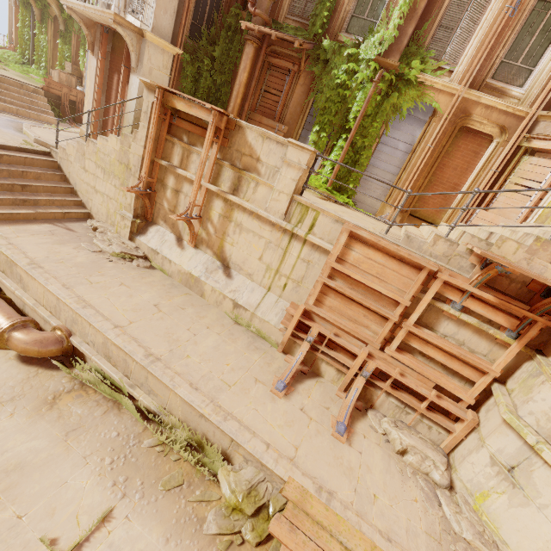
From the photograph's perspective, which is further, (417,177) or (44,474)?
(417,177)

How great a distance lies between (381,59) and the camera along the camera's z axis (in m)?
9.17

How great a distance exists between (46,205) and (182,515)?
926 cm

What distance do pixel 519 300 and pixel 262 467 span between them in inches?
214

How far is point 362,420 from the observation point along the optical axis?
596cm

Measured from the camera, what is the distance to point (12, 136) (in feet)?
30.9

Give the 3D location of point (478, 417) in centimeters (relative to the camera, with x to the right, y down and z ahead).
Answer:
(410, 288, 557)

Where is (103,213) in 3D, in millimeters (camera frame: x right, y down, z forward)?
(-5674, -2034, 9102)

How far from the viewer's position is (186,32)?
33.8 feet

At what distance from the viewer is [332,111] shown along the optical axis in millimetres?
10031

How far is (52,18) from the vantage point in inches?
660

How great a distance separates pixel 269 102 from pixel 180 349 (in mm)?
10328

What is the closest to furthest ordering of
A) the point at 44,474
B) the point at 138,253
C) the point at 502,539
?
1. the point at 44,474
2. the point at 502,539
3. the point at 138,253

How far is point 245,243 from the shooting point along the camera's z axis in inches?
285

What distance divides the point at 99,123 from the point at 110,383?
11663 millimetres

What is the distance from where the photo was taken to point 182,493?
424 cm

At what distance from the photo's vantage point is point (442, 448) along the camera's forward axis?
5.75 meters

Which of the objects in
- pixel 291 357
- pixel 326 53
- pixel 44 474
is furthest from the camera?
pixel 326 53

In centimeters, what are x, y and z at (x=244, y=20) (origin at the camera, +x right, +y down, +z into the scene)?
(-118, -956, 1032)

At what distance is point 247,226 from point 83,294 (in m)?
4.03

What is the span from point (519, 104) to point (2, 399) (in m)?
15.2

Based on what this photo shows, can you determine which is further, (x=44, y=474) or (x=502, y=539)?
(x=502, y=539)

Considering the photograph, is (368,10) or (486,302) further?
(368,10)
